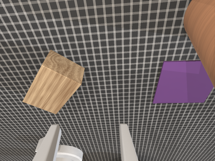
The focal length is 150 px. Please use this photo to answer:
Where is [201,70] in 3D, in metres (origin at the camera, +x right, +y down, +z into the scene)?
(0.123, -0.013, 0.190)

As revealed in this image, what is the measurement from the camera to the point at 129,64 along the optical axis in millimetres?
187

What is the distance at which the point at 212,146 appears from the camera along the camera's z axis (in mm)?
344

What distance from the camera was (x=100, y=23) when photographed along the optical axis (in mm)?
152

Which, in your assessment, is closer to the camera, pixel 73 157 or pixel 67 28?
pixel 67 28

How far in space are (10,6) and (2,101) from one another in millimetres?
163

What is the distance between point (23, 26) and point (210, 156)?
19.74 inches

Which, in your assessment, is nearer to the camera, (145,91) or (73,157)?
(145,91)

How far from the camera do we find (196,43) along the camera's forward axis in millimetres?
118

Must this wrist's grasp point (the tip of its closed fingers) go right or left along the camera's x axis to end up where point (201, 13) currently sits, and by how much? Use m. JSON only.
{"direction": "right", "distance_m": 0.087}

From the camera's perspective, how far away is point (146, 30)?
15.6 centimetres

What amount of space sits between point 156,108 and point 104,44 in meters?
0.148

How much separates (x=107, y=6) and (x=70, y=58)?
7.6 centimetres

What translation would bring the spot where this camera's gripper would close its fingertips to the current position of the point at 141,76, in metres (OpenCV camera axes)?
(0.059, -0.042, 0.089)

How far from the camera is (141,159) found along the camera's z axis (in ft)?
1.309

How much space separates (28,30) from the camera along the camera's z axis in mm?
157

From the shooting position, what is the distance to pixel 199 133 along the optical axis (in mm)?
303

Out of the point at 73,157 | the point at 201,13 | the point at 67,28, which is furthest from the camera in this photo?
the point at 73,157

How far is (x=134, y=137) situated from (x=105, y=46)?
229mm

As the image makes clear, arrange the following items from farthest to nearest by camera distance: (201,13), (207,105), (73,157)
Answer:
(73,157) → (207,105) → (201,13)

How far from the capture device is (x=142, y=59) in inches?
7.16

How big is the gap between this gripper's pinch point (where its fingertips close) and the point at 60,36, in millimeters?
106

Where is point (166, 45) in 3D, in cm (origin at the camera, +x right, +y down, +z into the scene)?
(6.8, -4.1, 16.8)

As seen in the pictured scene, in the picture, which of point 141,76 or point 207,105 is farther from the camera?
point 207,105

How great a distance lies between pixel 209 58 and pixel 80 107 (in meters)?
0.198

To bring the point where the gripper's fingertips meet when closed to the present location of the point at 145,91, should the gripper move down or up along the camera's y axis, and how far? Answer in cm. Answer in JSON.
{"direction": "up", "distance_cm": 2.0}

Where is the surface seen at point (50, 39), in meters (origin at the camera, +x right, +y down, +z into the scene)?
(-0.064, -0.047, 0.164)
